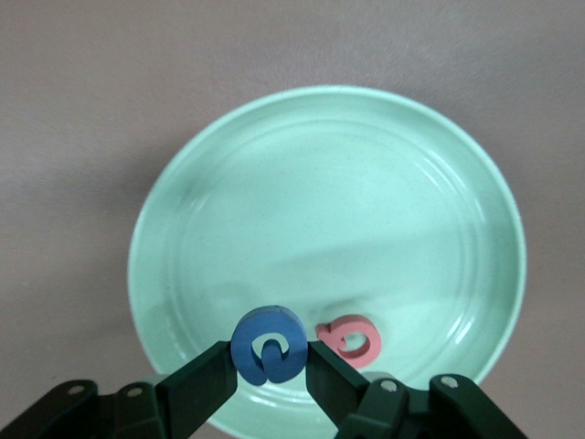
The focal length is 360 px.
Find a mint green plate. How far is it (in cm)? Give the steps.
Pixel: (329, 219)
Edge pixels: (138, 222), (523, 245)
Size in pixels = √((523 − 138)² + (245 − 222)²) = 386 px
Real size ≈ 18.6 cm
Distance from the camera = focal length × real size / size in pixels = 360 × 18.6 / 386 = 17.3 cm
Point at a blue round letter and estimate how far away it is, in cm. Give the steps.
Pixel: (270, 346)
Edge pixels: (230, 348), (307, 341)
Size in pixels = √((307 − 230)² + (348 − 341)²) = 77 px
Real size ≈ 3.2 cm
Distance from the camera = focal length × real size / size in pixels = 360 × 3.2 / 77 = 15.0 cm
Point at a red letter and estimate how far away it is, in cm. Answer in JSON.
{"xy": [350, 339], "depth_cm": 20.9}
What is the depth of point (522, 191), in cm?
19.4
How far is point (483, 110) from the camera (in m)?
0.182
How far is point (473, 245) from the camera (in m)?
0.191
